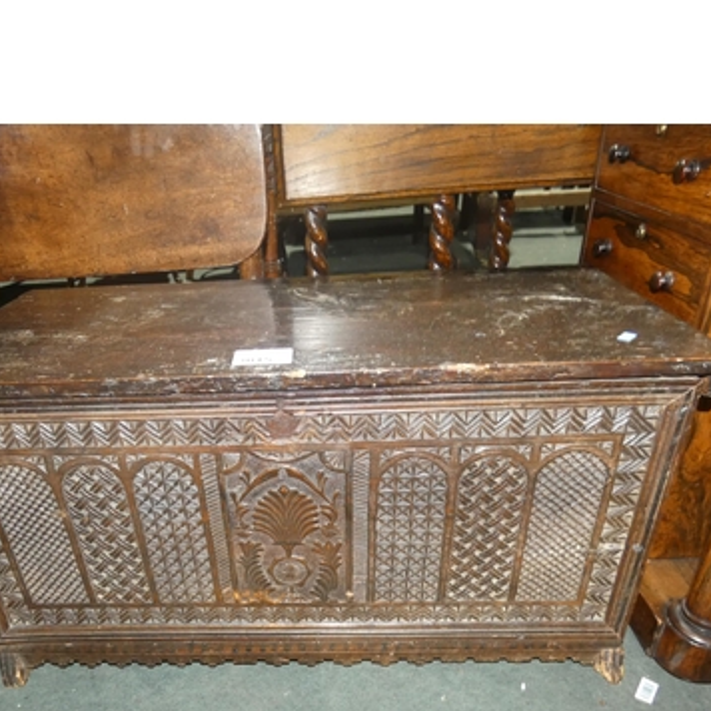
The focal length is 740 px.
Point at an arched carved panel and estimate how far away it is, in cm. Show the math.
Pixel: (562, 526)
Edges: (544, 600), (582, 452)
Size in pixels = √((582 - 544)² + (600 - 452)²) = 153 px
True size ≈ 17.2 cm
Depth = focal length · true size / size in pixels = 740 · 17.2 / 153 = 83.2 cm
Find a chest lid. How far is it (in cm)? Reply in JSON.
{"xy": [310, 340], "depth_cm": 81.8}
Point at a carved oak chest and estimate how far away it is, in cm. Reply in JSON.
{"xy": [310, 468], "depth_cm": 80.7}
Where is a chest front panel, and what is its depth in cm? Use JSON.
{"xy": [302, 514], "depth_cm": 83.7}
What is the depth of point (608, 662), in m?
0.928
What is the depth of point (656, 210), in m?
0.906
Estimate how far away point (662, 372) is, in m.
0.723
